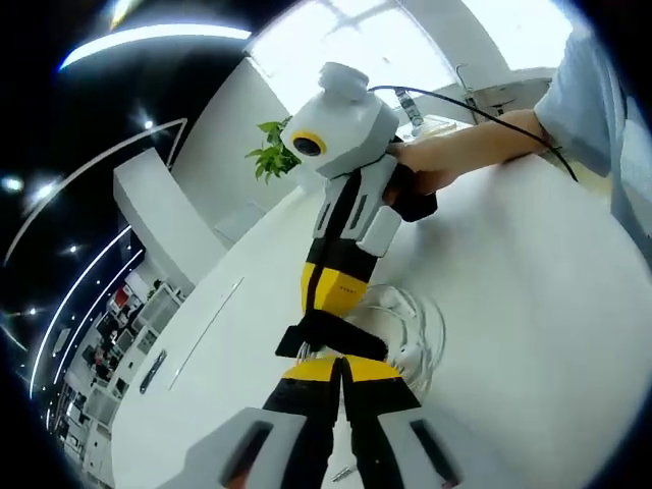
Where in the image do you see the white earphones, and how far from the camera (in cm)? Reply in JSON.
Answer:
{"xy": [412, 330], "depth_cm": 12.8}

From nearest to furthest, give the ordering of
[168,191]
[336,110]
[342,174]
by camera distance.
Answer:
[336,110], [342,174], [168,191]

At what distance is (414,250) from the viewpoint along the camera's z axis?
0.191m

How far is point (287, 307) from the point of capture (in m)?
0.238

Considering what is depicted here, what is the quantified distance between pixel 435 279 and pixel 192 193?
157.01 inches

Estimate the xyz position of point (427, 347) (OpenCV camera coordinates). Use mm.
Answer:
(53, 53, 111)

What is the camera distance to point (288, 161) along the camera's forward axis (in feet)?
2.480

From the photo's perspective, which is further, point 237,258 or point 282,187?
point 282,187

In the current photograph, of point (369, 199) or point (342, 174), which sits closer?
point (369, 199)

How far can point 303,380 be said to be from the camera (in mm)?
80

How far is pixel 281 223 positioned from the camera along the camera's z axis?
0.664 meters

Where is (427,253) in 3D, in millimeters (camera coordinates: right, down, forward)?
(80, -3, 177)

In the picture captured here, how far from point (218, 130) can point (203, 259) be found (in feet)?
5.655

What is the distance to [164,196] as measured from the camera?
6.734 ft

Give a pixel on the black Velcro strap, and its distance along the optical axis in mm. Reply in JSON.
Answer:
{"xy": [326, 330], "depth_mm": 128}

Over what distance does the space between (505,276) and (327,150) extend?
0.495 feet

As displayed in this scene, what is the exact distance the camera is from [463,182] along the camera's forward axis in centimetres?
23.4

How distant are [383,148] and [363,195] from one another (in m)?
0.038

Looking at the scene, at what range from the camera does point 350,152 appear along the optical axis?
0.445 ft

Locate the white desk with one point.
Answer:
(530, 307)

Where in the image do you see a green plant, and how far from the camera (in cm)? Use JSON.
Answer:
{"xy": [270, 154], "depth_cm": 79.1}
